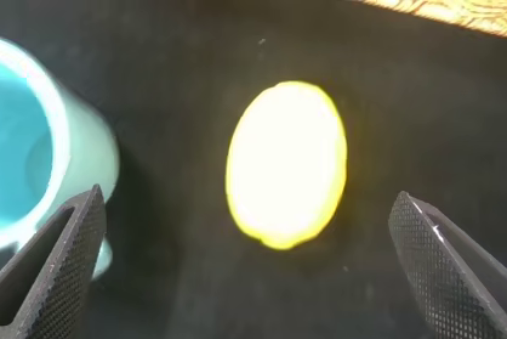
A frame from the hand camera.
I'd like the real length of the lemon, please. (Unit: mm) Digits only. 84
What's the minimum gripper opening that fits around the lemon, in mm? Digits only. 59
